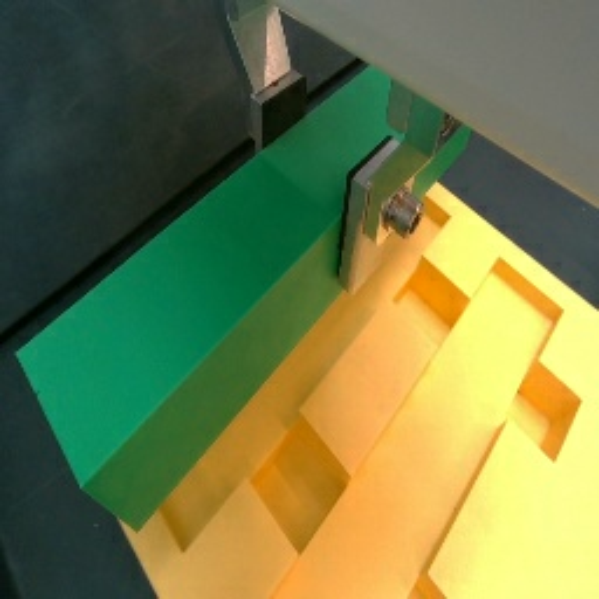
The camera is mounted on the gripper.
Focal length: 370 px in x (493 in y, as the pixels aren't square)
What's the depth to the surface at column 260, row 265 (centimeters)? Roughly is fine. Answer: 11
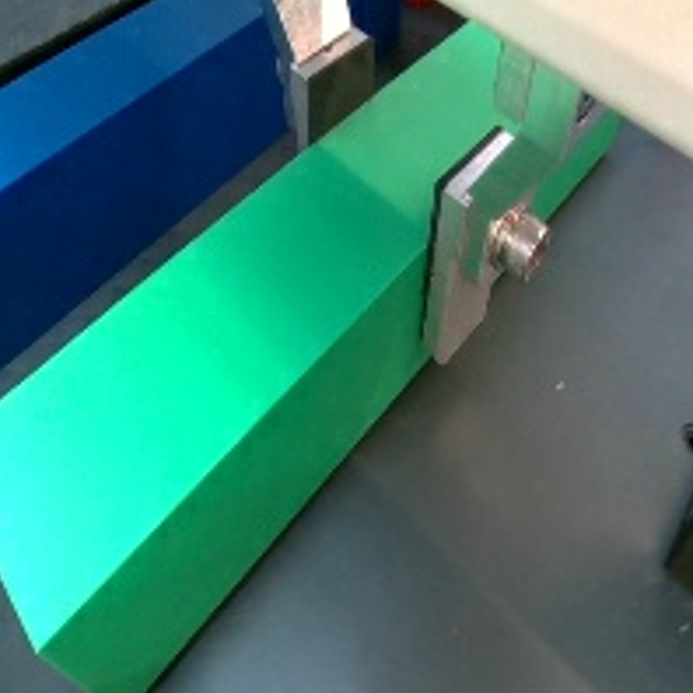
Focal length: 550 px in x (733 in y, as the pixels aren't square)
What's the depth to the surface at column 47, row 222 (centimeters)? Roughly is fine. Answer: 16
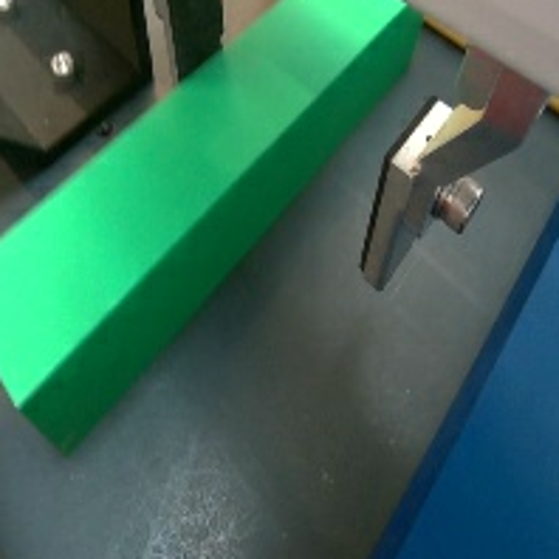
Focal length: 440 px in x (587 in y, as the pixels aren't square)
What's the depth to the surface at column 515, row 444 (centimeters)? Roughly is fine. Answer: 11
